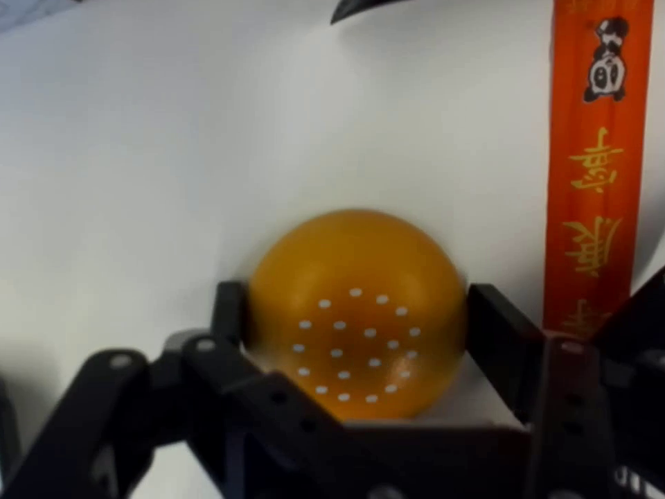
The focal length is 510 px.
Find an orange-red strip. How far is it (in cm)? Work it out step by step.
Position in the image: (596, 173)
Endpoints: (548, 166), (641, 169)
Size in pixels = sqrt((641 - 548)^2 + (169 - 166)^2) = 93 px
Physical size: about 2.8 cm
Distance from the camera = focal length * physical size / size in pixels = 510 * 2.8 / 93 = 15.4 cm
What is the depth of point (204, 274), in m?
0.167
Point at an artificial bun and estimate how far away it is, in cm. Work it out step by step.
Position in the image: (358, 311)
Endpoints: (272, 245), (452, 379)
Size in pixels = sqrt((452 - 272)^2 + (379 - 245)^2) = 224 px
Physical size: about 7.0 cm
Distance from the camera = focal length * physical size / size in pixels = 510 * 7.0 / 224 = 15.9 cm
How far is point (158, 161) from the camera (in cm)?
15.9
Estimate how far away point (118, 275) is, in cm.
16.6
